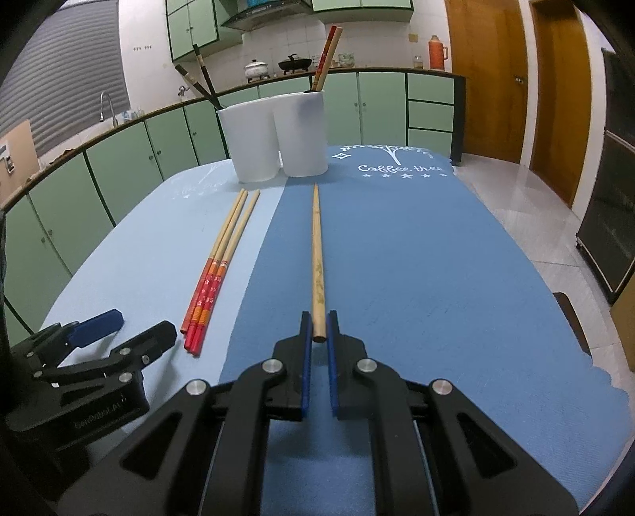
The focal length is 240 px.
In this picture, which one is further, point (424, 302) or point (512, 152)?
point (512, 152)

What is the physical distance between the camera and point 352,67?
1.476 meters

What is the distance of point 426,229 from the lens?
0.694 feet

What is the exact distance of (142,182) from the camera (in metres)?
1.237

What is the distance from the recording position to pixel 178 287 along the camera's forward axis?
186mm

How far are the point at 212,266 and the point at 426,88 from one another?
1.935 metres

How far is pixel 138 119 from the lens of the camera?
1.057 meters

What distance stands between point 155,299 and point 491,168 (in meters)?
2.454

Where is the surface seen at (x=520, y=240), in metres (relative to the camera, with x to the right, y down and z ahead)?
(1.045, -0.099, 0.931)

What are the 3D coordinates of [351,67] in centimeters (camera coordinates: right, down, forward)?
(25.1, -145.4, 140.8)

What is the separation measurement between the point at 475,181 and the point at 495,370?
1831 millimetres

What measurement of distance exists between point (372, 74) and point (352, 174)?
66.26 inches

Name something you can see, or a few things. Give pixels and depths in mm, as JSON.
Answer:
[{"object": "desk", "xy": [437, 258], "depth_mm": 180}, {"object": "plain chopstick", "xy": [318, 258], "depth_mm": 175}]

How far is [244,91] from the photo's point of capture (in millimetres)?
1673

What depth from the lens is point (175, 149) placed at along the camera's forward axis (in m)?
1.457

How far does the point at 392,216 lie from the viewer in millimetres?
233

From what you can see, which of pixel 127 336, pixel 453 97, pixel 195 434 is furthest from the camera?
pixel 453 97

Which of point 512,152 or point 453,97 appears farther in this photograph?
point 512,152
